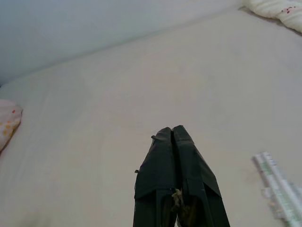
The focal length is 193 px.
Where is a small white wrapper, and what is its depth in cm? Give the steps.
Position in the image: (277, 188)
Endpoints: (266, 197), (292, 183)
Apparent span = sqrt((292 - 266)**2 + (197 - 183)**2) = 30 px
Actual span ~ 5.0 cm
Depth = focal length * actual span / apparent span = 193 * 5.0 / 30 = 32.2 cm
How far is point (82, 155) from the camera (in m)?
0.484
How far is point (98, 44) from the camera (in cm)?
88.7
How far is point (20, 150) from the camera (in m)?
0.568
